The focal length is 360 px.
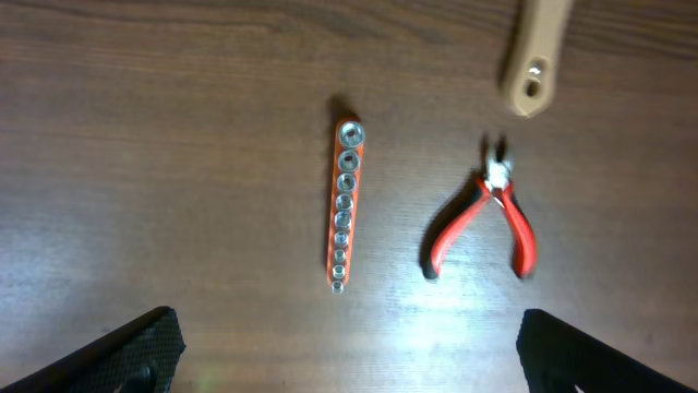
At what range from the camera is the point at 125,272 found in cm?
26.4

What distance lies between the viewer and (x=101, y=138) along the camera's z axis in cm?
22.9

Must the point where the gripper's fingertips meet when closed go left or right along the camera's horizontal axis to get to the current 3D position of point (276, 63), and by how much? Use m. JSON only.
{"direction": "left", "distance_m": 0.042}

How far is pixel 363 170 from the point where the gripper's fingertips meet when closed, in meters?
0.157

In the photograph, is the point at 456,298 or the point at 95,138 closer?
the point at 95,138

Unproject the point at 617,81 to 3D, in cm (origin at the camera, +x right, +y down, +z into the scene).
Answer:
(17.8, -7.4, 22.9)

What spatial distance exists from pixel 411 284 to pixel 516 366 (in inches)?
5.19

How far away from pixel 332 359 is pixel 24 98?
286mm

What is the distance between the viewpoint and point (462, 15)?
0.212 metres

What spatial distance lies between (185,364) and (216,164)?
0.588 ft

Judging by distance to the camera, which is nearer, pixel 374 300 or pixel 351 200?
pixel 351 200

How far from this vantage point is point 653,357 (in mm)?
311

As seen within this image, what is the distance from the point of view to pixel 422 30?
8.42 inches

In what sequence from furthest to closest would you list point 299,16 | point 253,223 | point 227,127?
point 253,223
point 227,127
point 299,16

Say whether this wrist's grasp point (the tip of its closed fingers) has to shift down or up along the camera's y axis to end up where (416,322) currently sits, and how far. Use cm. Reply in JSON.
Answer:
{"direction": "down", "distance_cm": 6.9}

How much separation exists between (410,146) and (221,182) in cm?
13.1

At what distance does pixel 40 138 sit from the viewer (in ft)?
0.746

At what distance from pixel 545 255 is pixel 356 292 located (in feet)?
0.490

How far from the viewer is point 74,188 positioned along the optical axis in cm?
24.0

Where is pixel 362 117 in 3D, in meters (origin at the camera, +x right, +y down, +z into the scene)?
(0.011, -0.051, 0.230)

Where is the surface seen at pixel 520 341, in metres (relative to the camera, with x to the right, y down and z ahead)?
(0.047, 0.039, 0.094)

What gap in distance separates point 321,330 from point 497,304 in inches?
5.70

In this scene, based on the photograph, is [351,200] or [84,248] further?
[84,248]

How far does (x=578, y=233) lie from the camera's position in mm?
266

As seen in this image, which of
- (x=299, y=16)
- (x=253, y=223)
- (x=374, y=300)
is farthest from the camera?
(x=374, y=300)

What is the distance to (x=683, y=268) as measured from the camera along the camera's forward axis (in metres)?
0.280

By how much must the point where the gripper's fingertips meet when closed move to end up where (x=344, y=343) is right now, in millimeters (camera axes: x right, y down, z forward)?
(-1, 88, 198)
